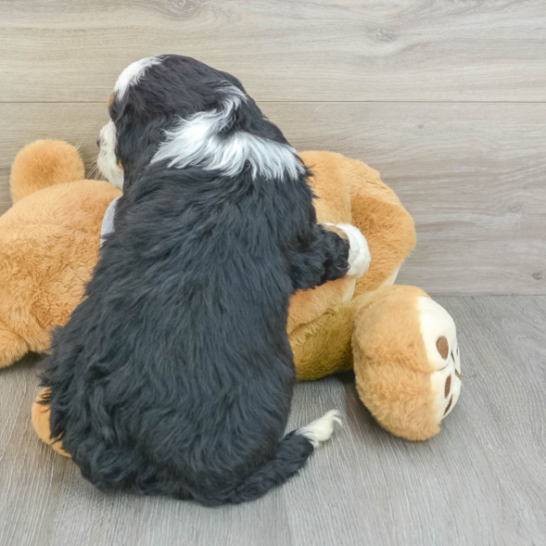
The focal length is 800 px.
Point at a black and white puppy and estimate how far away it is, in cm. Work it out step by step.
Location: (194, 296)
Opposite edges: (175, 496), (212, 69)
Size in the image = √((212 − 175)² + (496 − 69)²) = 429 px
Physical size ≈ 28.1 cm
Depth = focal length × physical size / size in the image = 800 × 28.1 / 429 = 52.4 cm
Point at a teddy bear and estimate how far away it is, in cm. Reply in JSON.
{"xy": [316, 322], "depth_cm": 64.4}
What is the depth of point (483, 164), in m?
0.762
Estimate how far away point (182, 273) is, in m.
0.514
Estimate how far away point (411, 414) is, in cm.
57.4
